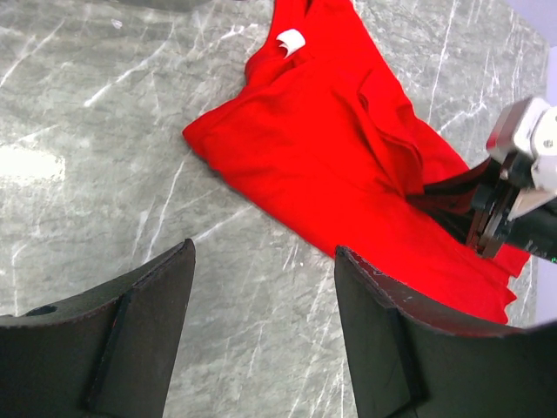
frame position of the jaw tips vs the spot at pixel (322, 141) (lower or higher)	lower
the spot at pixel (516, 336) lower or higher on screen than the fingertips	lower
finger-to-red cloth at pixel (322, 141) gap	21 cm
